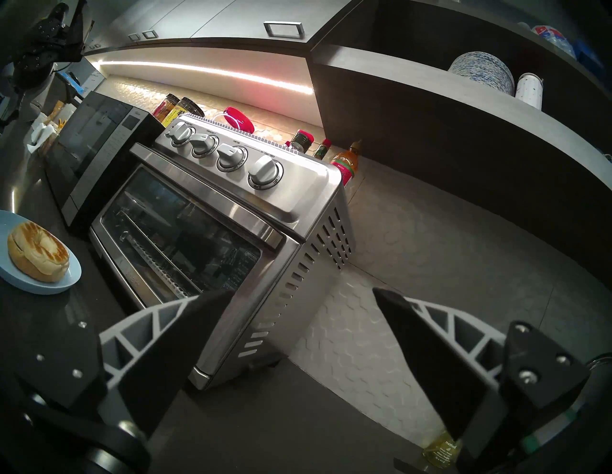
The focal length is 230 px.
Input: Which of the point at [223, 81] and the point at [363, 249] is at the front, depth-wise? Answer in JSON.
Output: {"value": "point at [363, 249]"}
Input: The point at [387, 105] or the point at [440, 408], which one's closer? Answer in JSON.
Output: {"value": "point at [440, 408]"}
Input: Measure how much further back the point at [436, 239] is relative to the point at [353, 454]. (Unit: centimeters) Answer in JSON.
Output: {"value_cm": 27.1}
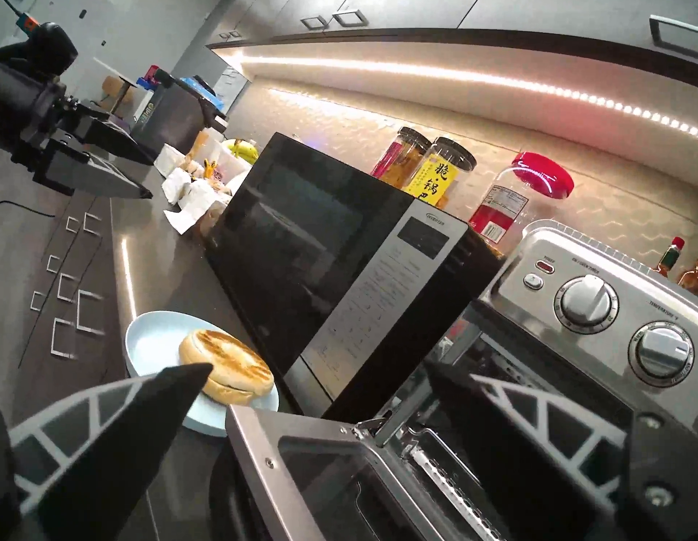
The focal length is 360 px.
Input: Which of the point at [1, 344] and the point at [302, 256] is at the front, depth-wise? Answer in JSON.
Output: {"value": "point at [302, 256]"}
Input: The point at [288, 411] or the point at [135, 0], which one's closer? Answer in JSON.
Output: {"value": "point at [288, 411]"}
